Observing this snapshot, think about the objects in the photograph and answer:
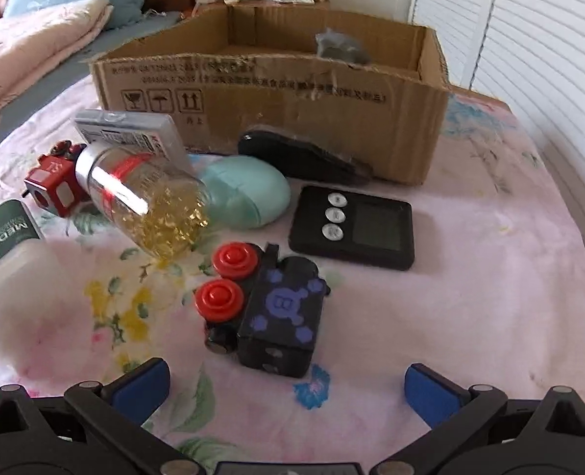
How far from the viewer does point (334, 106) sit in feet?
0.689

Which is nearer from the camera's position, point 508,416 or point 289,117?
point 508,416

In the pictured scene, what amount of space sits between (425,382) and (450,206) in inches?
5.89

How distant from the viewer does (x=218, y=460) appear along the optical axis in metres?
0.118

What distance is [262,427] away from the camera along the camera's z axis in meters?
0.129

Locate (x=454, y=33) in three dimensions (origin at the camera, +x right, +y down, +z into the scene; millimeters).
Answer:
(429, -562, 801)

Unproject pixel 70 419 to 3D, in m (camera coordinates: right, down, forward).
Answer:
(-0.055, 0.043, 0.069)

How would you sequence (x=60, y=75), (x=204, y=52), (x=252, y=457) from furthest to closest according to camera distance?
(x=60, y=75), (x=204, y=52), (x=252, y=457)

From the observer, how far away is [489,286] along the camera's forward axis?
18.0 centimetres

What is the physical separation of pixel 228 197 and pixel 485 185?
18.9cm

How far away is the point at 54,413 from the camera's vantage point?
0.067 meters

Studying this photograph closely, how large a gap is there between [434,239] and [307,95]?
114 mm

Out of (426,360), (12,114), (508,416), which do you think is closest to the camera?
(508,416)

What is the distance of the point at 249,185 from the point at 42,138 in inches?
10.14

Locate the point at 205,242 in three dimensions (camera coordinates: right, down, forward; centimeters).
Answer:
(-4.8, 0.2, 19.9)

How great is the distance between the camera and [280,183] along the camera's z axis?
20.9 cm

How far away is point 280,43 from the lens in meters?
0.412

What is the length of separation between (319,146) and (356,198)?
0.039 m

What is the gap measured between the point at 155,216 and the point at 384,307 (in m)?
0.120

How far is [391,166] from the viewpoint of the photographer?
0.226 metres

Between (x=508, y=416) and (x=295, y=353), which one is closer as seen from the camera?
(x=508, y=416)

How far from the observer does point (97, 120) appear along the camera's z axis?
208mm

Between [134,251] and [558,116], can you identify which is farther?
[558,116]
